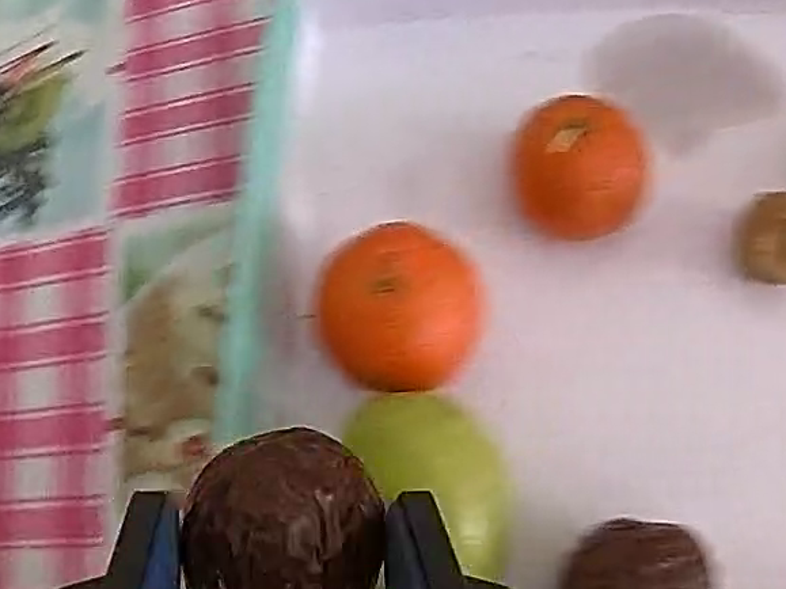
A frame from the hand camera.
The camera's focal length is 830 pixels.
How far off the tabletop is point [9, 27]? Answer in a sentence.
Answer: Its height is 0 centimetres.
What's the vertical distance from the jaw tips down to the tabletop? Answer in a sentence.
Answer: I'd estimate 7 centimetres.
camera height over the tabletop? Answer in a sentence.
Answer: It's 20 centimetres up.
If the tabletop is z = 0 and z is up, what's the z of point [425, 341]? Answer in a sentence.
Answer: It's 3 centimetres up.
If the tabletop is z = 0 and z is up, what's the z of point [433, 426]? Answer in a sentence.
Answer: Its height is 4 centimetres.
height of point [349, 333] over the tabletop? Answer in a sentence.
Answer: Its height is 3 centimetres.
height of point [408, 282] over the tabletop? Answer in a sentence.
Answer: Its height is 4 centimetres.
